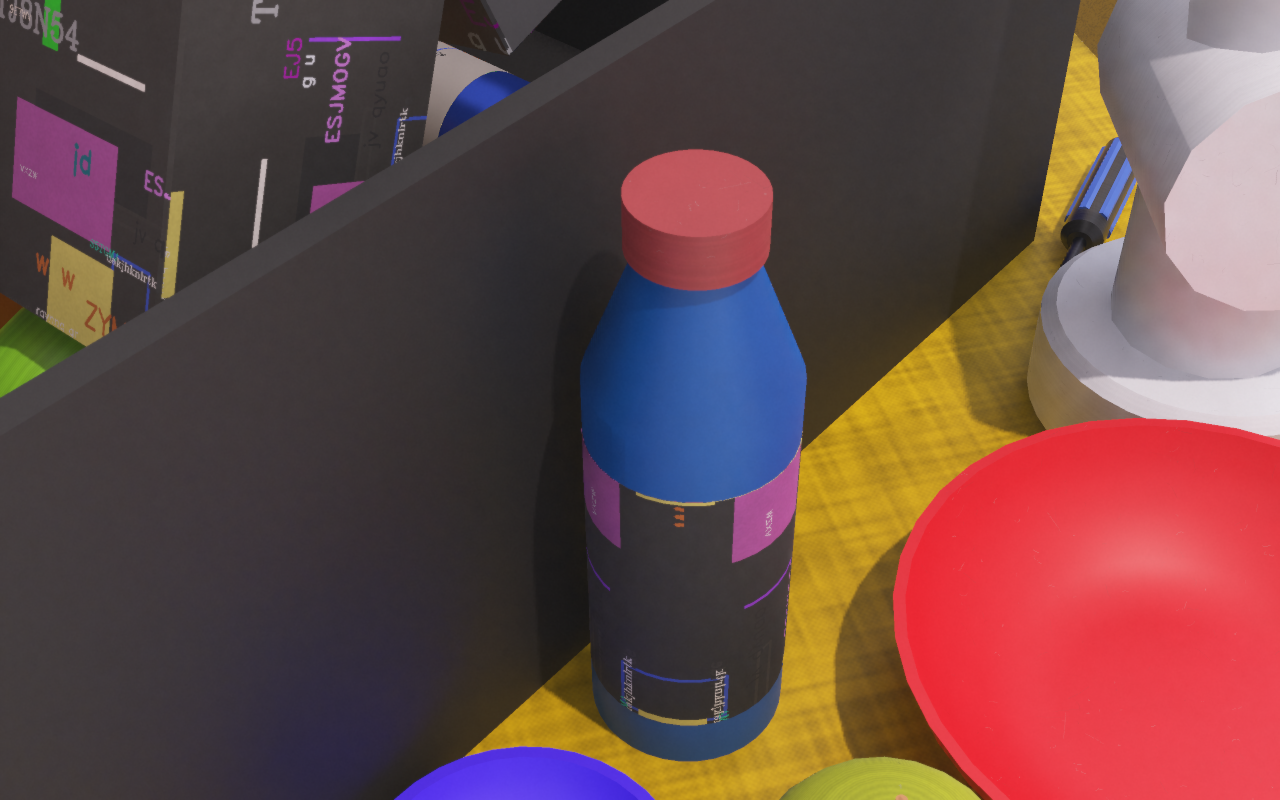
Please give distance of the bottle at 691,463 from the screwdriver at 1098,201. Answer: The bottle at 691,463 and the screwdriver at 1098,201 are 27.7 centimetres apart.
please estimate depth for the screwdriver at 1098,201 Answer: The camera depth at the screwdriver at 1098,201 is 55.9 centimetres.
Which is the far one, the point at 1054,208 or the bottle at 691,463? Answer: Of the point at 1054,208 and the bottle at 691,463, the more remote from the camera is the point at 1054,208.
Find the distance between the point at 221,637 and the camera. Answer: The camera depth at the point at 221,637 is 31.3 centimetres.
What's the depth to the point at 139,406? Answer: Relative to the camera, the point at 139,406 sits at a depth of 26.9 centimetres.
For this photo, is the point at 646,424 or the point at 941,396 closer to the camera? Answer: Between the point at 646,424 and the point at 941,396, the one closer to the camera is the point at 646,424.
